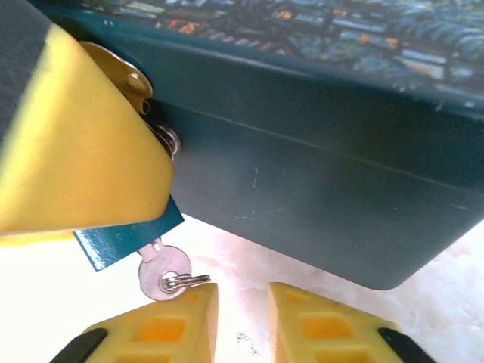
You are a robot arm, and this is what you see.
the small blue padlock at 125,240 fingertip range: 0.04 m
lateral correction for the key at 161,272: left
